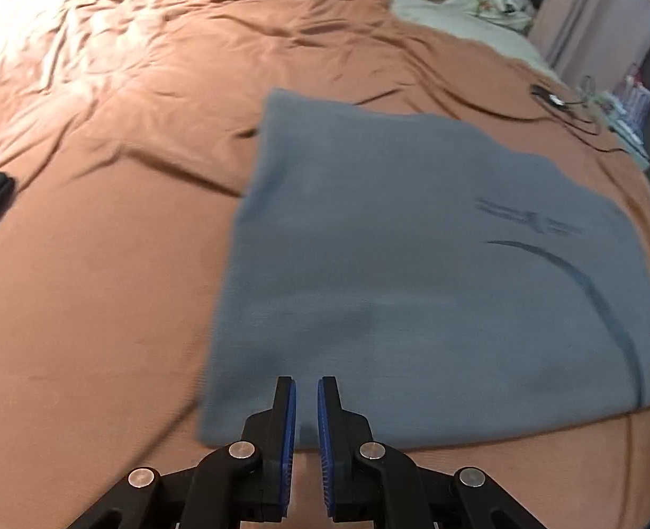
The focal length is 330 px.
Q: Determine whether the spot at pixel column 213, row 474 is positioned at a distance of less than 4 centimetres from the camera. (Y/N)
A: N
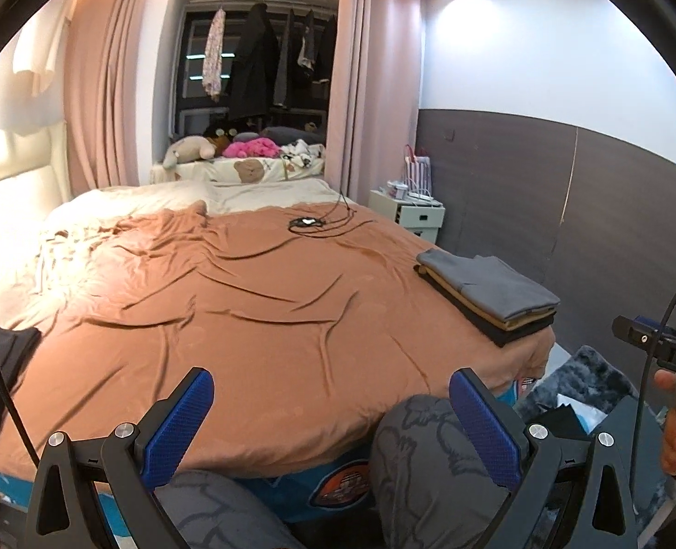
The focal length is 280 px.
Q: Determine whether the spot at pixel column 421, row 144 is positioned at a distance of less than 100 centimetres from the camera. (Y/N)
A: N
